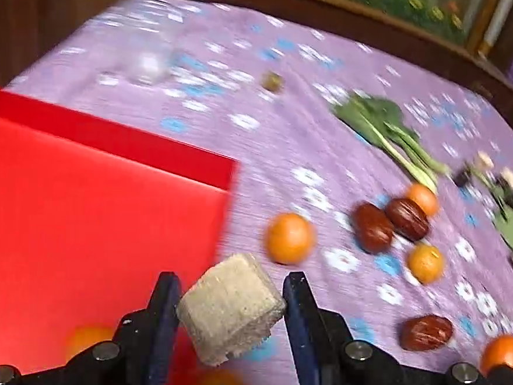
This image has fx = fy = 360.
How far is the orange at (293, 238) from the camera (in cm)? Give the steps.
Real span ≈ 3.5 cm
Edge pixels: (265, 238), (315, 238)
Apparent span = 315 − 265 = 50 px
Depth = focal length × real span ÷ apparent span = 360 × 3.5 ÷ 50 = 25.2 cm
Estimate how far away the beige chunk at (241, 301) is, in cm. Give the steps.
Real span ≈ 3.2 cm
Edge pixels: (189, 336), (272, 281)
Apparent span = √((272 − 189)² + (336 − 281)²) = 100 px
Depth = focal length × real span ÷ apparent span = 360 × 3.2 ÷ 100 = 11.5 cm
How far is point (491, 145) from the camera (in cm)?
52.5
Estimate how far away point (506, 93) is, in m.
1.20
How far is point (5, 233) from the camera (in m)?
0.20
